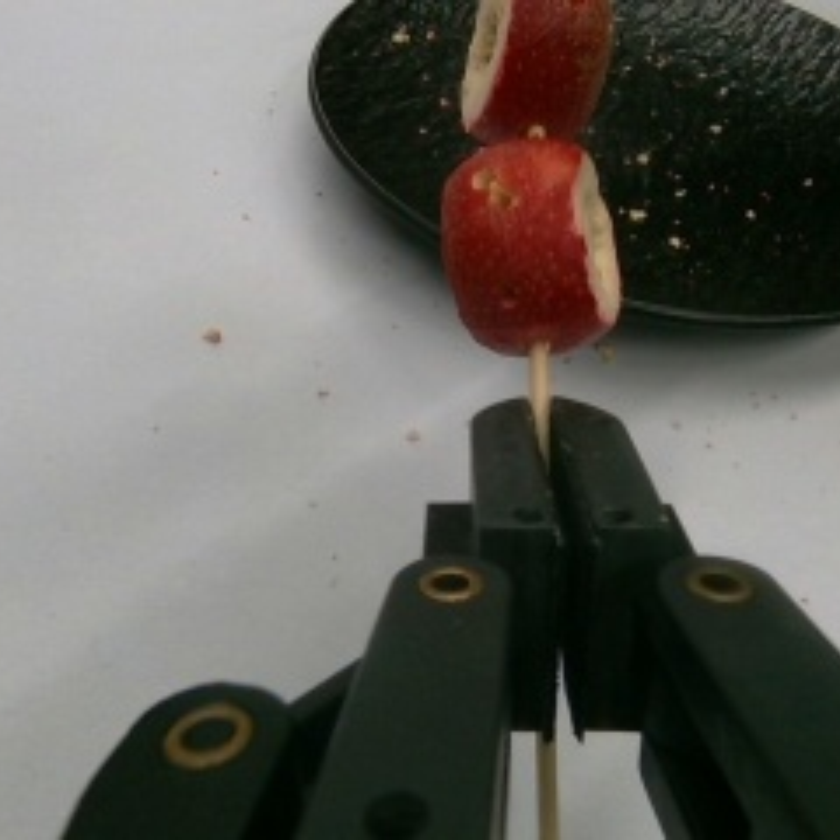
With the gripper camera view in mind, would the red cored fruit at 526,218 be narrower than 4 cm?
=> yes
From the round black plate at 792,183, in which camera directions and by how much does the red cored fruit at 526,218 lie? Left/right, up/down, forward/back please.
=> 9.6 cm left, then 5.1 cm down, then 15.1 cm back
